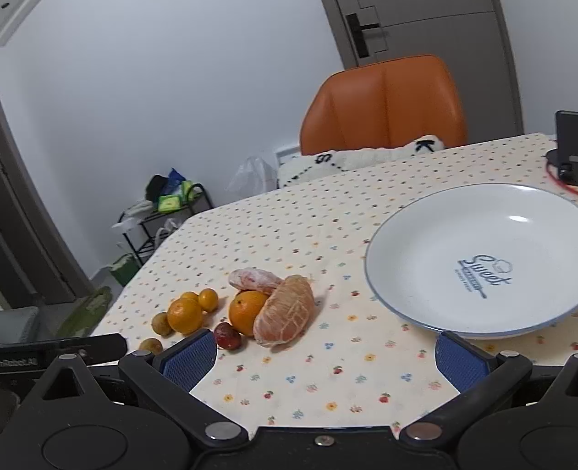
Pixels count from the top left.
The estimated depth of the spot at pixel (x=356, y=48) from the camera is 1.51 meters.
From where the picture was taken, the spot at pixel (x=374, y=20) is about 1.41 meters away.
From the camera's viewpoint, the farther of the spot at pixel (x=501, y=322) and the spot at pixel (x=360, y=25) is the spot at pixel (x=360, y=25).
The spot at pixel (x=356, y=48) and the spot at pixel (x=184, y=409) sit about 1.78 meters from each other.
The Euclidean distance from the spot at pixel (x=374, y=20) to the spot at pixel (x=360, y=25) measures 0.07 meters.
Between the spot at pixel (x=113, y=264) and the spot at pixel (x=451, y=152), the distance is 2.28 meters.
